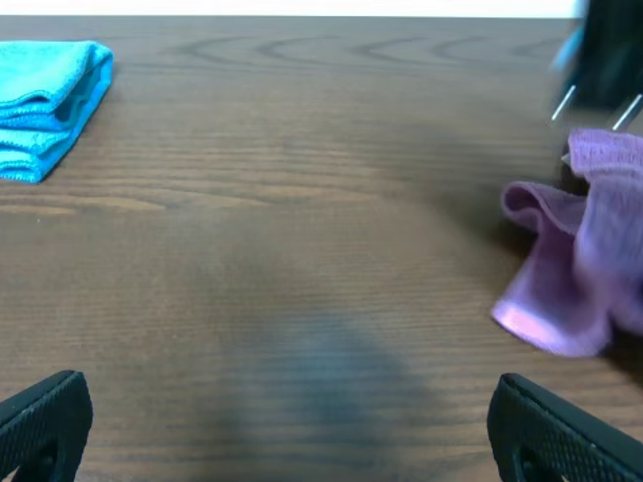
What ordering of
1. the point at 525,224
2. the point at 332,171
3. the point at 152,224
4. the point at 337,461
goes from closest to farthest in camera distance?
the point at 337,461 < the point at 152,224 < the point at 525,224 < the point at 332,171

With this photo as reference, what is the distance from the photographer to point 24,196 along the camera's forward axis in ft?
0.973

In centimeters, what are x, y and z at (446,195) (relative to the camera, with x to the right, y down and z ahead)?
(9.5, -3.5, 34.4)

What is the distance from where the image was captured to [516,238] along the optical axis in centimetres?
32.0

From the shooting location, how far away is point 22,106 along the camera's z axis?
29.5 cm

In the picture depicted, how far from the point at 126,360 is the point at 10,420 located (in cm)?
17.3

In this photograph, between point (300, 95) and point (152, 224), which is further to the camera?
point (300, 95)

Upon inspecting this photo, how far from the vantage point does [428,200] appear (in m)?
0.338

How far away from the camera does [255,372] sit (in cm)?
23.1

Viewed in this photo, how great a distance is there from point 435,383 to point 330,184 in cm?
16.5

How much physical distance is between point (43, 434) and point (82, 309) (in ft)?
0.624

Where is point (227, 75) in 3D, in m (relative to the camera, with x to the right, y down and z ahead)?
(-0.096, -0.168, 0.436)

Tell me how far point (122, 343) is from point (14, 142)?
176 mm

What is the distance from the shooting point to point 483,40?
54.7 cm

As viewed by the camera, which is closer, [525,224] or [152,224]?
[152,224]

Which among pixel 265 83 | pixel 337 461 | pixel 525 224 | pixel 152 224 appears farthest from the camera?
pixel 265 83

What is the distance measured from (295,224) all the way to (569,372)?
0.609 feet

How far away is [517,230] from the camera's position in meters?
0.326

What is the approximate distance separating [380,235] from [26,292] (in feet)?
0.749

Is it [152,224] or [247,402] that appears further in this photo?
[152,224]

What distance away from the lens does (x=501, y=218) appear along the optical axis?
33.2cm

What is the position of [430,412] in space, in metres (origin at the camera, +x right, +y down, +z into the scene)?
(0.055, 0.088, 0.228)

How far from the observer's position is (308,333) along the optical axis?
0.820ft
